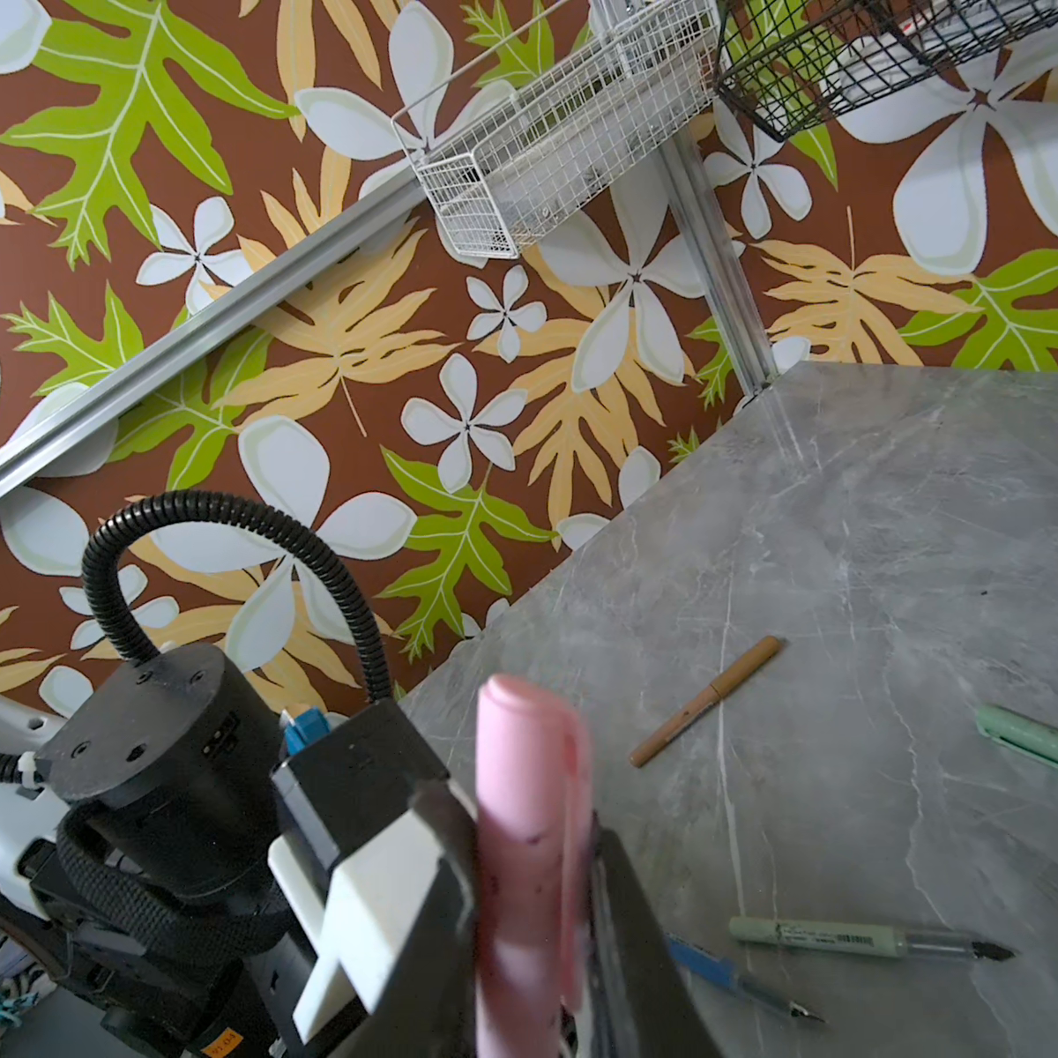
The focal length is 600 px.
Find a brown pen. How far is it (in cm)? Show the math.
Location: (766, 648)
Edge pixels: (633, 765), (776, 638)
Apparent span = √((776 − 633)² + (765 − 638)²) = 191 px
Physical span ≈ 13.8 cm
Distance from the camera = focal length × physical span / apparent span = 600 × 13.8 / 191 = 43.4 cm
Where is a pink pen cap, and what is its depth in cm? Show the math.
Location: (531, 733)
Edge pixels: (478, 866), (587, 866)
Apparent span = 587 − 478 = 109 px
Physical span ≈ 1.5 cm
Distance from the camera = focal length × physical span / apparent span = 600 × 1.5 / 109 = 8.3 cm
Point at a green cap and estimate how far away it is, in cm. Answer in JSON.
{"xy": [1054, 747], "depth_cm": 30.0}
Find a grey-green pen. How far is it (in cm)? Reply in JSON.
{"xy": [890, 942], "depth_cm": 27.8}
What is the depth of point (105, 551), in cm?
19.1
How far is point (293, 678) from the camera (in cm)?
69.1
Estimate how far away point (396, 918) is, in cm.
11.0
